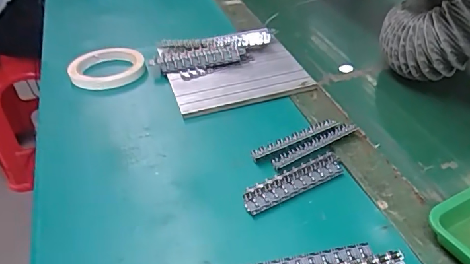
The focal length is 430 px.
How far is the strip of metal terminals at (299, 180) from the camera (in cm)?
42.7
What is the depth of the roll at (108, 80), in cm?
60.4
